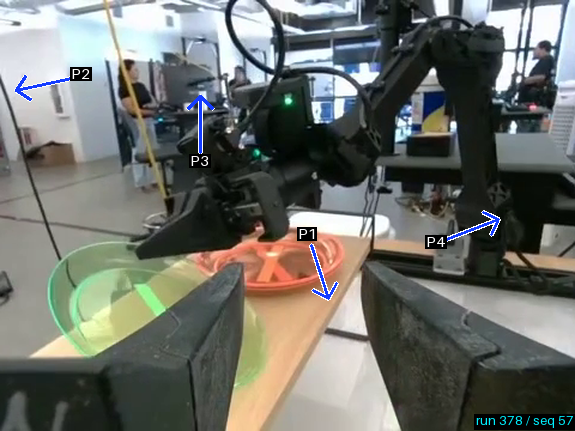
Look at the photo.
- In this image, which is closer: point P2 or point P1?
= point P1
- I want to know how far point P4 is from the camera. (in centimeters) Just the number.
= 64
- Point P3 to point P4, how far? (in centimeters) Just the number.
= 415
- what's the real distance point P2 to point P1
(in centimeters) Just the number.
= 668
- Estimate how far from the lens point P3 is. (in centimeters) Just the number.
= 434
